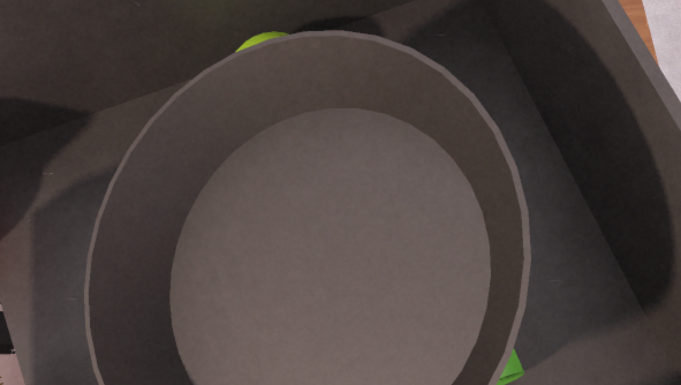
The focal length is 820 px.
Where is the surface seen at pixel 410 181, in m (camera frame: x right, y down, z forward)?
(0.036, -0.006, 0.426)

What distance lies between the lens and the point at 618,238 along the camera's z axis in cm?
52.7

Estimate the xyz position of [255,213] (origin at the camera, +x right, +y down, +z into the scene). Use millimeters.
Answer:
(-48, 12, 459)

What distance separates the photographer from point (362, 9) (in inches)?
24.90

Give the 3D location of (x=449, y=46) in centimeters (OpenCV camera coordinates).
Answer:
(8.3, -11.1, 62.4)

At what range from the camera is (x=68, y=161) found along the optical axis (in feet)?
2.02

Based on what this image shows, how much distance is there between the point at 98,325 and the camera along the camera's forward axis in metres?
0.44

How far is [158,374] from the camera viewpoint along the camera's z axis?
17.29 inches

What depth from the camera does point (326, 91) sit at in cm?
45.0

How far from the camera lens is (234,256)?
0.46m

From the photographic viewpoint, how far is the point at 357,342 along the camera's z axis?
1.358ft

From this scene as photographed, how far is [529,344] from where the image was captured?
20.79 inches
